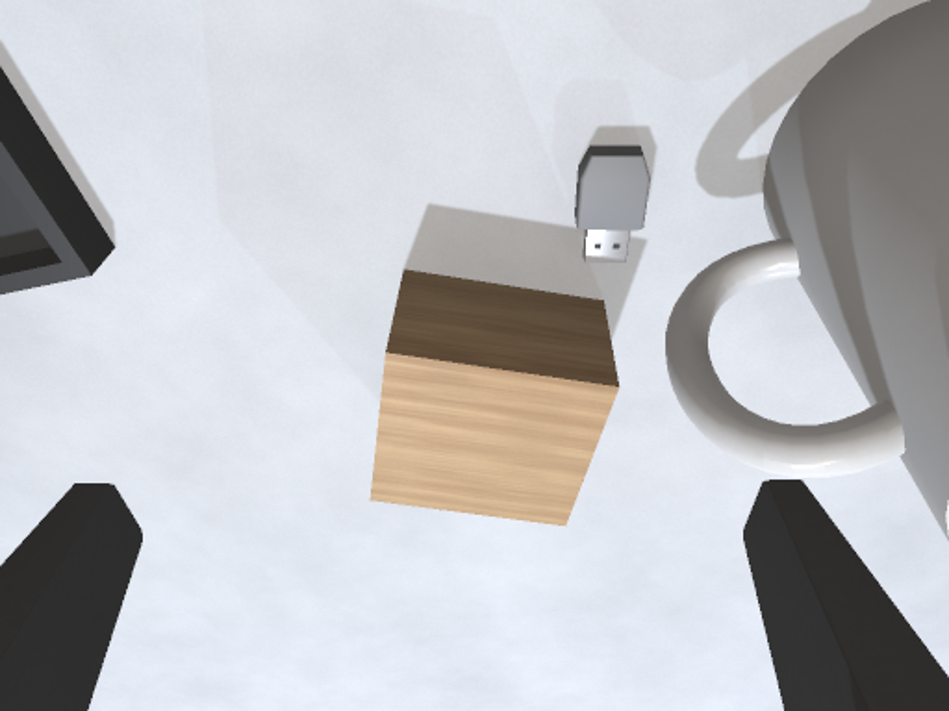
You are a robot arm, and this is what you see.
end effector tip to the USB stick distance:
4 in.
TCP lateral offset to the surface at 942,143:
4 in to the right.
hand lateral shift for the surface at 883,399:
3 in to the right.
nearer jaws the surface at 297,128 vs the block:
The block.
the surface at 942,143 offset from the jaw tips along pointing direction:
2 in.
